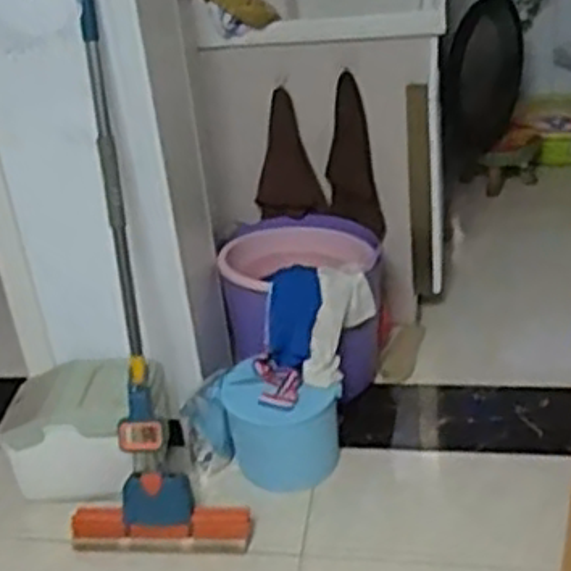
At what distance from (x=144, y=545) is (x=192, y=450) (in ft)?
0.807

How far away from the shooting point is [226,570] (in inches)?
72.82

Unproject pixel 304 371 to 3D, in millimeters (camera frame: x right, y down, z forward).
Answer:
(40, 189, 2019)

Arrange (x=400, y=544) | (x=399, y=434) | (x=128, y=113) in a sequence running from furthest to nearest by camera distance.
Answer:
(x=399, y=434)
(x=400, y=544)
(x=128, y=113)

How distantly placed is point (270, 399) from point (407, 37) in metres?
0.930

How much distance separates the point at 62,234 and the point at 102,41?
501 mm

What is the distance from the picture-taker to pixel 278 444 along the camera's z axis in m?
2.005

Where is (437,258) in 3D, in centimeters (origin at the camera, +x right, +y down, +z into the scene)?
(41.9, -7.5, 252.2)

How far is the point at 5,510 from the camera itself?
200.0cm

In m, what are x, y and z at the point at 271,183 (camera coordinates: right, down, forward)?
(-0.036, -0.270, 2.381)

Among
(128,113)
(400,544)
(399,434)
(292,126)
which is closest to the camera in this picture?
(128,113)

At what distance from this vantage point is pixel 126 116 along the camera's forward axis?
1.761 meters

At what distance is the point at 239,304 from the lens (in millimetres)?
2260

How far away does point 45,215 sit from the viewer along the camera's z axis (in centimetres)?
197.9

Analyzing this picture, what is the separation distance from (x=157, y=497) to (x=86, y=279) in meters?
0.524

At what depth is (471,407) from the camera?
87.81 inches

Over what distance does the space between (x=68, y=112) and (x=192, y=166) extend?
310 mm

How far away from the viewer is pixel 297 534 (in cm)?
194.5

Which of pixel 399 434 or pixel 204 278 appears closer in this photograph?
pixel 204 278

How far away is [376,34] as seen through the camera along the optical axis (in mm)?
2215

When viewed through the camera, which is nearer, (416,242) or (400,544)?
(400,544)

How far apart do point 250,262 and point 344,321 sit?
304mm
